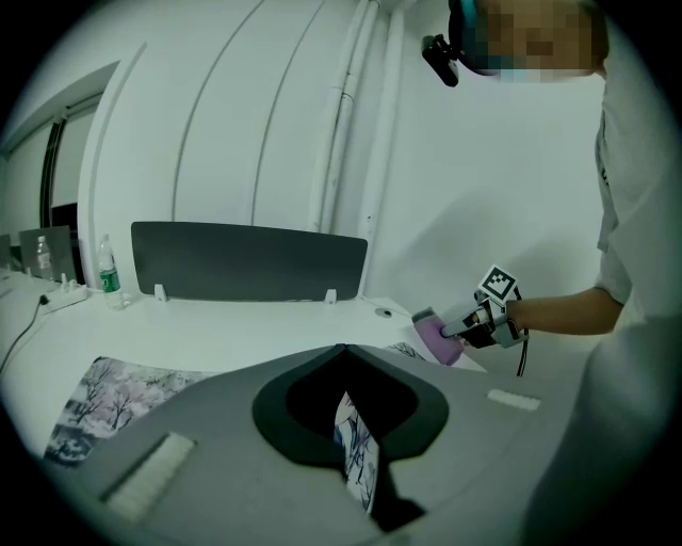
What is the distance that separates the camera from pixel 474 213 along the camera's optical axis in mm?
419

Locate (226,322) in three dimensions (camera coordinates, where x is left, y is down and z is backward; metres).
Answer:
(0.321, 0.149, -0.373)

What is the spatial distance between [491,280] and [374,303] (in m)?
0.455

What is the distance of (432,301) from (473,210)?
351mm

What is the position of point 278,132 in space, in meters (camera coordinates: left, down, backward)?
(0.234, -0.491, -0.456)

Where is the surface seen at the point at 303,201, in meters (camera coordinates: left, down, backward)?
(0.153, -0.257, -0.576)

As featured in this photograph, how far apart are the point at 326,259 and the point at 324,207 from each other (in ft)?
0.601

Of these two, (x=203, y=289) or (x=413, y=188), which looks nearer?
(x=203, y=289)

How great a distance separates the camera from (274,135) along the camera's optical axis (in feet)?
1.493

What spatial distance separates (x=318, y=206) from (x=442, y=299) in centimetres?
54.4

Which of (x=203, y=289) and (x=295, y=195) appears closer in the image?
(x=203, y=289)

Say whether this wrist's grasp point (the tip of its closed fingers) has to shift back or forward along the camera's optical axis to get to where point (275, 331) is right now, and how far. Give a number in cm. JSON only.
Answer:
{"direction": "forward", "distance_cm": 28.5}

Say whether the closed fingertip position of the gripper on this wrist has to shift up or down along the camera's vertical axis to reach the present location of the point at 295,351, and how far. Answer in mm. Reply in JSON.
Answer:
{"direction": "down", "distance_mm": 141}

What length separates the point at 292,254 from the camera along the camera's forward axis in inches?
19.20

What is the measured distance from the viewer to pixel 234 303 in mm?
463

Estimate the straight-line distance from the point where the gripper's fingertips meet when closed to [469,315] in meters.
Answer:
0.300

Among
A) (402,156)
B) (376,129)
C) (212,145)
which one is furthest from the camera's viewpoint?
(402,156)

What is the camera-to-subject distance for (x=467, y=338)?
0.932ft

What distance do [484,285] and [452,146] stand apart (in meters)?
0.534

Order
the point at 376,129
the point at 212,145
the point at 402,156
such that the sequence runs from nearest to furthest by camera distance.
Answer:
the point at 212,145 < the point at 376,129 < the point at 402,156

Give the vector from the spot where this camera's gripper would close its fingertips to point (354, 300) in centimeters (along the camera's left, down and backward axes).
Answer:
(-3.7, 7.9, -54.8)

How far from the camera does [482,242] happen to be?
406 mm

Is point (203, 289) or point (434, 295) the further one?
point (434, 295)

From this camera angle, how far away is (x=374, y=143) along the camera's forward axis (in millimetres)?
547

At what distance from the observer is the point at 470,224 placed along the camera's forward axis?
0.434 m

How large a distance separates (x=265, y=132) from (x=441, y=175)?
0.660 metres

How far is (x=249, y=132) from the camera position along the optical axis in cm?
41.6
